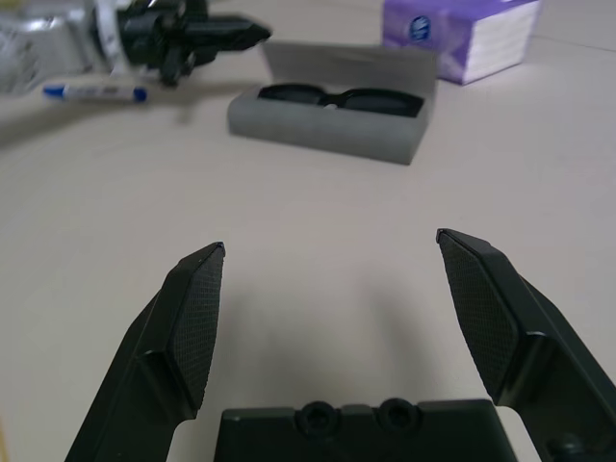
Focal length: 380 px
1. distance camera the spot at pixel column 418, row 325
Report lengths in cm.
Looks like 17.5 centimeters.
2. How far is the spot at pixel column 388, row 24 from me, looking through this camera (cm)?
Somewhere near 41.4 centimeters.
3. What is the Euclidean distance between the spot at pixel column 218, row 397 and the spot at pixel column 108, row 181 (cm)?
Estimated: 20.4 centimeters.
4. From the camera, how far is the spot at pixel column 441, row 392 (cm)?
It's 15.1 centimeters away.
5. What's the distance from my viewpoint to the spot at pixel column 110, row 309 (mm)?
Somewhere near 192 millimeters.
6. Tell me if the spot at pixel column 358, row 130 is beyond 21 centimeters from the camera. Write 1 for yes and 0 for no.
1
